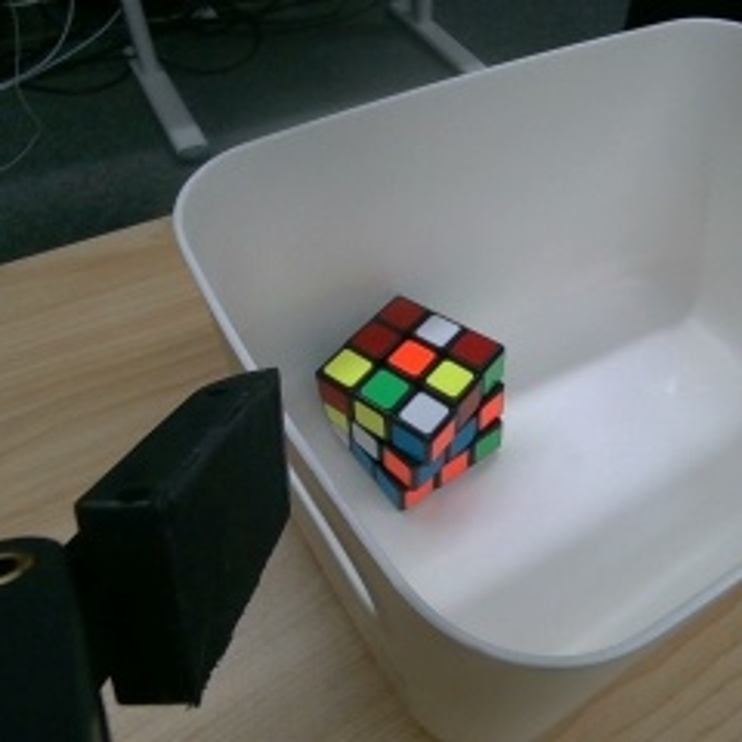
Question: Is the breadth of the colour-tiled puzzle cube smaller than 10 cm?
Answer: Yes

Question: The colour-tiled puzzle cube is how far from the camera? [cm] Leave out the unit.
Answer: 26

